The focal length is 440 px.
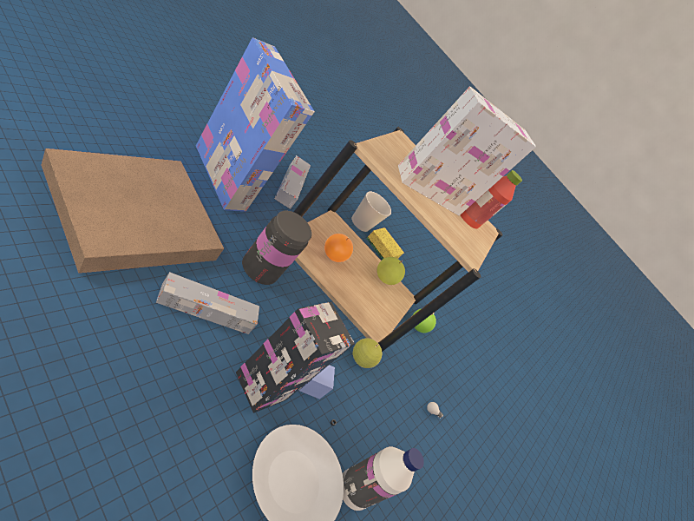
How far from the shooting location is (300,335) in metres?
0.629

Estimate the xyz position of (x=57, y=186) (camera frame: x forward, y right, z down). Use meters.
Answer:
(0.716, -0.470, -0.121)

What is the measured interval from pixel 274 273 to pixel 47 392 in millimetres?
420

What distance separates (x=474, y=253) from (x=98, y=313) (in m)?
0.671

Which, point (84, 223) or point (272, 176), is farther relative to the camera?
point (272, 176)

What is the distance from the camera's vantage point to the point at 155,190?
2.724 feet

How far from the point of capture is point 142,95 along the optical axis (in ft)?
3.433

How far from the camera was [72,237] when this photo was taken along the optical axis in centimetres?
69.1

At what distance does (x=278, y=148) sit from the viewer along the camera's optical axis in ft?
2.906

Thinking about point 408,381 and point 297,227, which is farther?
point 408,381

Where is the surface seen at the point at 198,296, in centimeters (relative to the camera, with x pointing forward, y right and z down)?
(74.8, -25.3, 6.1)

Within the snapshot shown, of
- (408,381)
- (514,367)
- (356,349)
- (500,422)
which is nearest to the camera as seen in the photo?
(356,349)

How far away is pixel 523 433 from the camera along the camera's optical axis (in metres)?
1.137

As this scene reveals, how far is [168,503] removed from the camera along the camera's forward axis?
572 millimetres

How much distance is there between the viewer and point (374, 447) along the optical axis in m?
0.824

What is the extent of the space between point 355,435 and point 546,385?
0.821 m

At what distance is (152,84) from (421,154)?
0.711 metres
